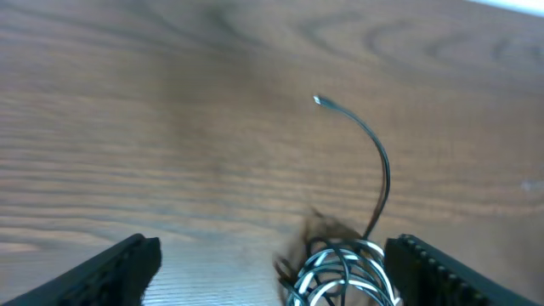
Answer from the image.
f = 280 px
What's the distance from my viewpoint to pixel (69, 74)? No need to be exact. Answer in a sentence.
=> The camera is separated from pixel (69, 74) by 27 centimetres.
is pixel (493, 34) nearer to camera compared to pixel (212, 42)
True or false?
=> false
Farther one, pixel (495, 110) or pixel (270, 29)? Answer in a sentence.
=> Of pixel (495, 110) and pixel (270, 29), the one with the larger depth is pixel (495, 110).
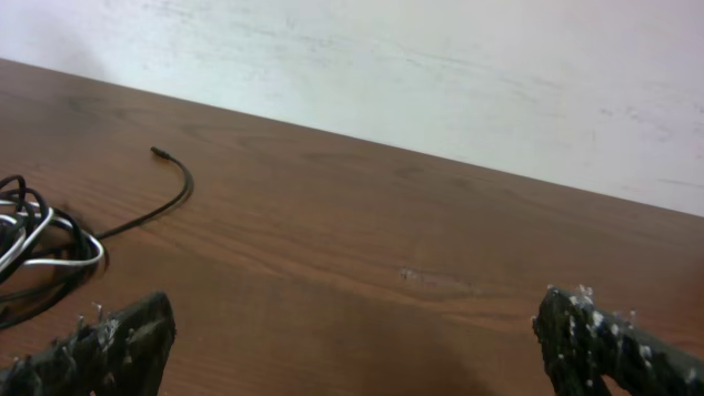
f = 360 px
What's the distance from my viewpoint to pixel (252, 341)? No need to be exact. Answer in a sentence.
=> The camera is separated from pixel (252, 341) by 27 centimetres.
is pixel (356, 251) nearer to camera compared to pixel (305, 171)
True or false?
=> true
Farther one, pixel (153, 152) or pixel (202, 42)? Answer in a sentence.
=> Of pixel (153, 152) and pixel (202, 42), the one with the larger depth is pixel (202, 42).
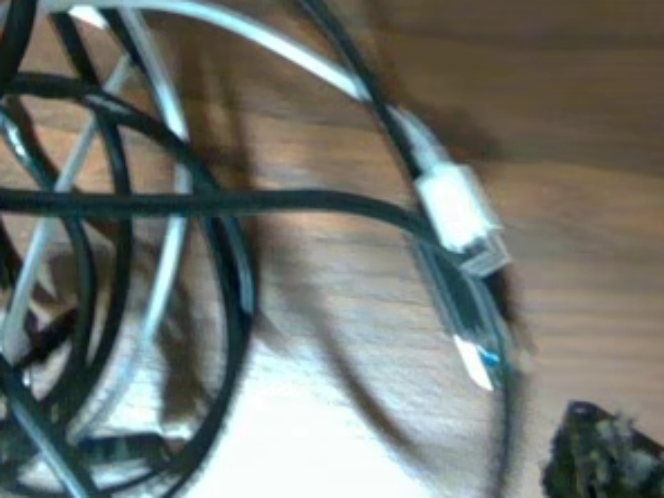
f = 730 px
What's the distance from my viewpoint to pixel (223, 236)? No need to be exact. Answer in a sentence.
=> The camera is separated from pixel (223, 236) by 18 centimetres.
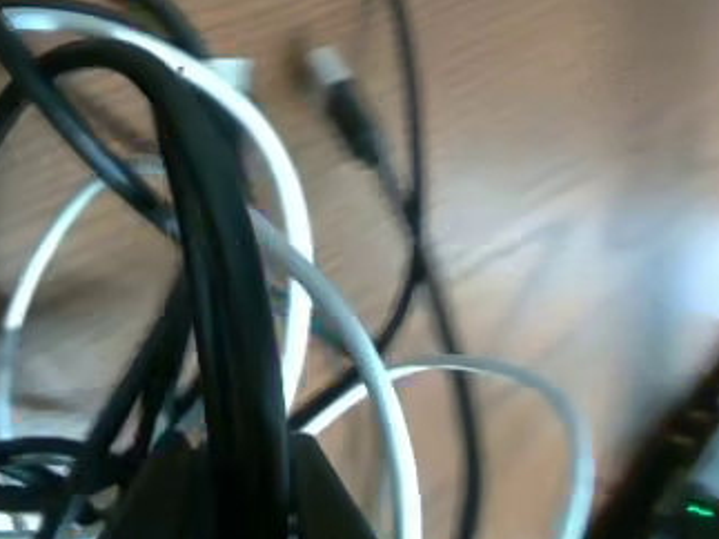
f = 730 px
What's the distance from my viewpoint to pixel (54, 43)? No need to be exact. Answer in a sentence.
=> The camera is separated from pixel (54, 43) by 14 centimetres.
